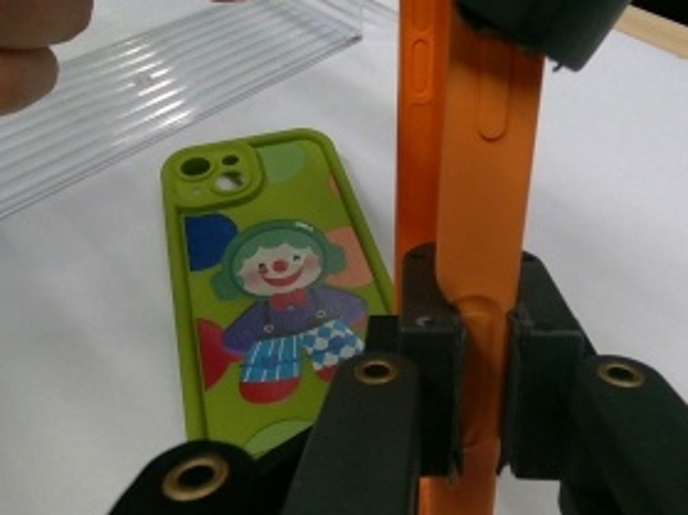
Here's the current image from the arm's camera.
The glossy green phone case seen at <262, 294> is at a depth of 197 millimeters.
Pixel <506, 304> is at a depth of 77 millimeters.
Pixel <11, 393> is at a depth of 191 millimeters.
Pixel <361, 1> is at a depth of 355 millimeters.
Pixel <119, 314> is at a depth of 208 millimeters.
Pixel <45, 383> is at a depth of 192 millimeters.
